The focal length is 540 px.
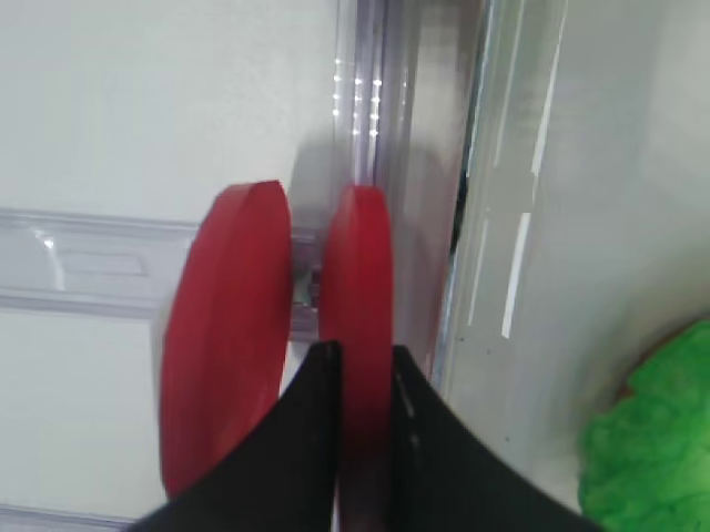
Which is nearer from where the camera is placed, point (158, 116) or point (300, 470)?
point (300, 470)

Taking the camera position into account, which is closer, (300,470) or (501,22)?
(300,470)

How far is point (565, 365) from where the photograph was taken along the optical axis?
179 mm

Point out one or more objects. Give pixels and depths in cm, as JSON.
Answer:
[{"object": "tray", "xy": [89, 266], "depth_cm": 17.9}]

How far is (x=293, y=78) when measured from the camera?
15.4cm

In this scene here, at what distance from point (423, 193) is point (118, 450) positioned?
0.148 metres

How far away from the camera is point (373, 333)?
0.092 metres

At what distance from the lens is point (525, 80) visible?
15.0 cm

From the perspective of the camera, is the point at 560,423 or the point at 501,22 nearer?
the point at 501,22

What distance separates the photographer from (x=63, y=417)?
0.657ft

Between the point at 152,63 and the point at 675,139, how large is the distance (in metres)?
0.148

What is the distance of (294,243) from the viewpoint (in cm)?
17.0

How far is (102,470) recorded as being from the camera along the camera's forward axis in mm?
207

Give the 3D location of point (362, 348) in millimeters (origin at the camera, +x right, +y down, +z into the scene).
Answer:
(1, 18, 91)

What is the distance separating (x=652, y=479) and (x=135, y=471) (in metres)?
0.179

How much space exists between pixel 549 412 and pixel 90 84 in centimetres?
17.9

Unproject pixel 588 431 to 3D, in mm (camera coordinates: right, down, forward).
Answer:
(71, 58, 167)

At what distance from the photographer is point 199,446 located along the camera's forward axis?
0.340ft
